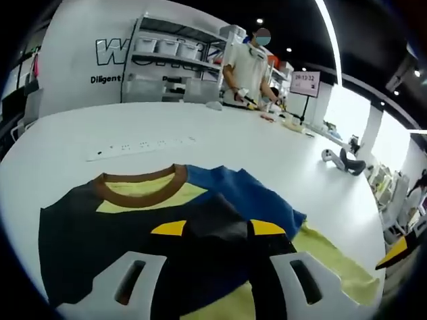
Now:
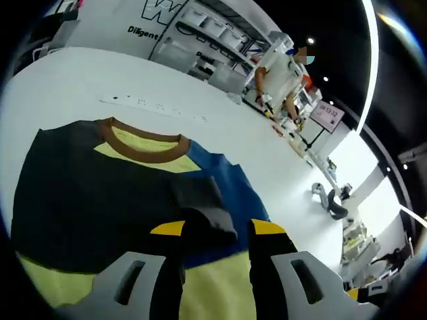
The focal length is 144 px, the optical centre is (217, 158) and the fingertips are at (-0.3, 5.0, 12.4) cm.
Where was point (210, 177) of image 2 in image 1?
[218, 195]
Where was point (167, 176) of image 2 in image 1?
[175, 211]
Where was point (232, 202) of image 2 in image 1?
[247, 208]
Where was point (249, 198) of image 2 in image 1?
[265, 197]
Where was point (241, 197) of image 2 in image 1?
[256, 199]
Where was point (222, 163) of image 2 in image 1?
[226, 174]
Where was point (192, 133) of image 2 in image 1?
[185, 158]
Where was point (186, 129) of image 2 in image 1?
[177, 157]
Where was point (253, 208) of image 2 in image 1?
[272, 205]
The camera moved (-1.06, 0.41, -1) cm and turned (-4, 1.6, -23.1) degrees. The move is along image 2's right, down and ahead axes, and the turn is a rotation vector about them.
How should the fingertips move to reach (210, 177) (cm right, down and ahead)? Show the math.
In image 1: (218, 195)
Lens distortion: small
Corrected for the turn = (218, 195) rotated by (4, -1.6, 23.1) degrees = (202, 181)
Shift in x = 202 − 210 = -8 px, too small to triangulate
Depth ≈ 19.9 cm
Right of the camera = (x − centre x) × depth / focal length = (210 − 217) × 19.9 / 144 = -1.0 cm
Down from the camera = (y − centre y) × depth / focal length = (177 − 158) × 19.9 / 144 = 2.6 cm
Offset = (right, down, depth) − fingertips = (-1.0, 2.6, 19.9) − (-0.3, 5.0, 12.4) = (-0.7, -2.4, 7.5) cm
Between the fingers? no
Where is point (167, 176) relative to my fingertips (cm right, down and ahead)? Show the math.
In image 1: (175, 211)
Lens distortion: too large to triangulate
Depth ≈ 16.2 cm
Right of the camera ≈ -5.9 cm
Down from the camera ≈ 2.2 cm
Offset = (right, down, depth) − fingertips = (-5.9, 2.2, 16.2) − (-0.3, 5.0, 12.4) = (-5.6, -2.8, 3.8) cm
Between the fingers? no
